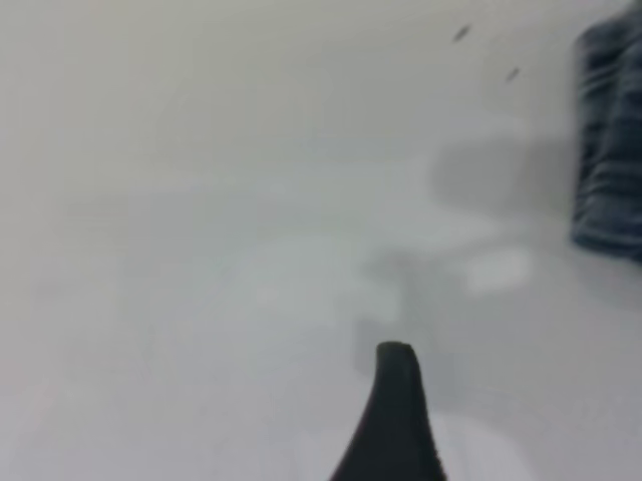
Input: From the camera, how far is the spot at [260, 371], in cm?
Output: About 22.1cm
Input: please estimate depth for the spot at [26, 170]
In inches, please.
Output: About 10.1in
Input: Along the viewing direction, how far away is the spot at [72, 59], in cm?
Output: About 25.8cm
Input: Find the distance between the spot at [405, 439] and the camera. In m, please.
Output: About 0.090m
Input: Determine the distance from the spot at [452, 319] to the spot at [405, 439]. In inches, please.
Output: About 4.7in
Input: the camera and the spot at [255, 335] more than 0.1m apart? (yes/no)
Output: Yes
